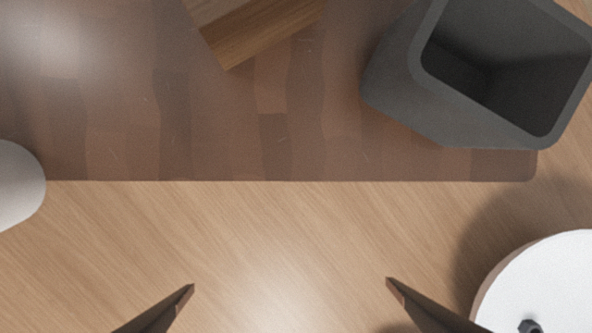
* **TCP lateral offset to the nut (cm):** right 20.7
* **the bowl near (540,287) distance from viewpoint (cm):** 24.4
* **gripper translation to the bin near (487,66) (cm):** right 15.1, up 14.0, forward 5.8
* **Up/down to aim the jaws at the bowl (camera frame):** down
